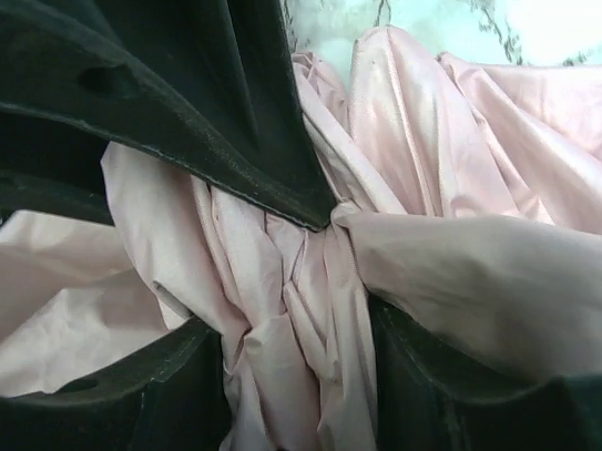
The depth at the spot at pixel (132, 408) is 0.061m.
Seen from the camera, the spot at pixel (578, 205) lies at a depth of 0.128m.
By my estimate, the spot at pixel (217, 139) is 0.101m from the camera.
The distance from the camera to the spot at pixel (537, 86) is 0.139m.
Of the spot at pixel (351, 184) and the spot at pixel (148, 438), nearest the camera position is the spot at pixel (148, 438).
The depth of the spot at pixel (240, 278) is 0.117m.
